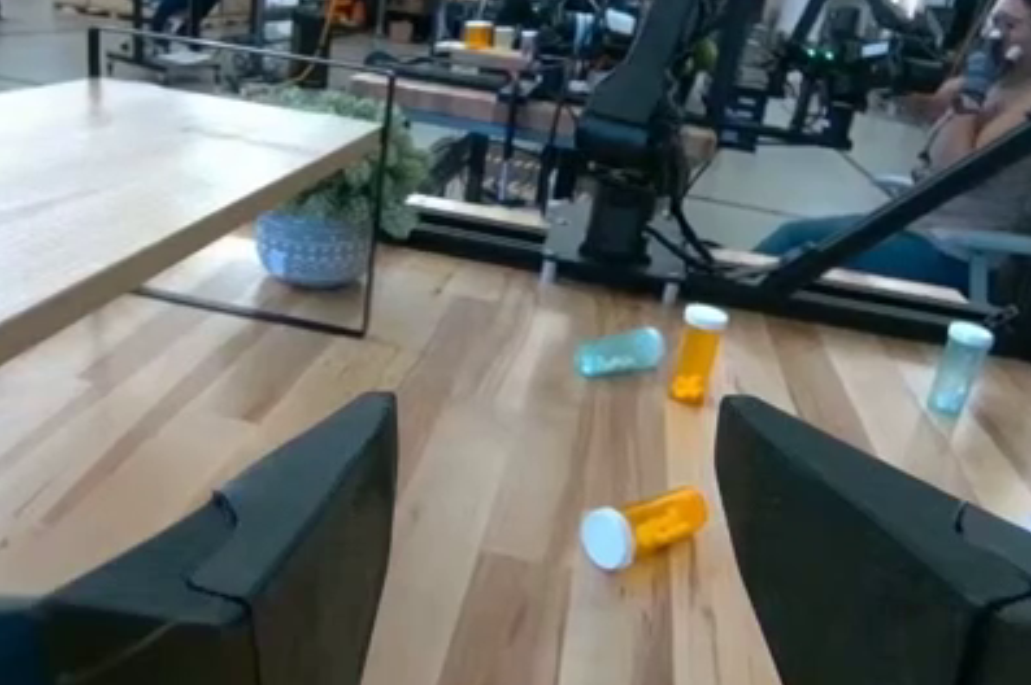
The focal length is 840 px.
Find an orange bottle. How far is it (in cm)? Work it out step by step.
Position in the image: (707, 320)
Opposite edges: (680, 401), (709, 307)
Span in pixels = sqrt((709 - 680)^2 + (401 - 307)^2) = 98 px
Real span ≈ 6.6 cm
Distance from the camera = focal length * real span / span in pixels = 840 * 6.6 / 98 = 56.6 cm
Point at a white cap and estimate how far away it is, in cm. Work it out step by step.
Position in the image: (608, 538)
Opposite edges: (597, 509), (618, 570)
Span in pixels = sqrt((618 - 597)^2 + (570 - 509)^2) = 65 px
Real span ≈ 2.8 cm
Distance from the camera = focal length * real span / span in pixels = 840 * 2.8 / 65 = 36.2 cm
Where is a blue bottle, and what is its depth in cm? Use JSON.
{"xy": [627, 351], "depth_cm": 58.4}
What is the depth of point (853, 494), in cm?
7.7
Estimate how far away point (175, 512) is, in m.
0.378
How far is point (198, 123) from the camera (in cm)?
45.9
